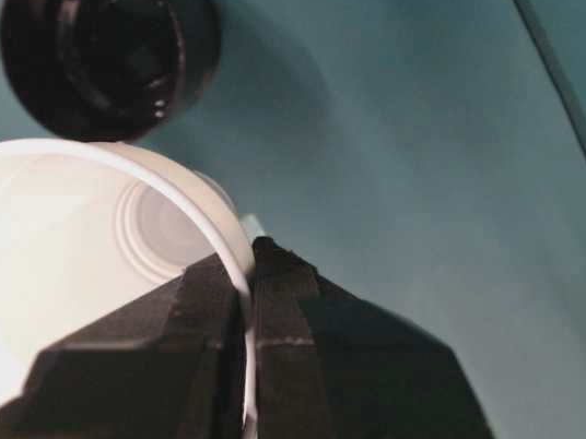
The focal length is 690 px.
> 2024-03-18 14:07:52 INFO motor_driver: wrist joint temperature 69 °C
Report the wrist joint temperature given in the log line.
69 °C
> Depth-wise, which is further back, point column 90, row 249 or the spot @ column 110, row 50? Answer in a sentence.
Of point column 90, row 249 and the spot @ column 110, row 50, the more distant from the viewpoint is the spot @ column 110, row 50.
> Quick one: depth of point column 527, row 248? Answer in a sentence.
The camera's distance to point column 527, row 248 comes out to 31.8 cm.
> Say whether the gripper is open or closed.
closed or nearly closed
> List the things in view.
white cup, black cylindrical container, dark gripper fingers, blue-green surface
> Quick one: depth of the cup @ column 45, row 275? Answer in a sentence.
Looking through the camera, the cup @ column 45, row 275 is about 15.1 cm away.
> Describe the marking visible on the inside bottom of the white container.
concentric circular rings
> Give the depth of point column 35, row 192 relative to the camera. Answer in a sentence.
The range from the camera to point column 35, row 192 is 14.1 cm.
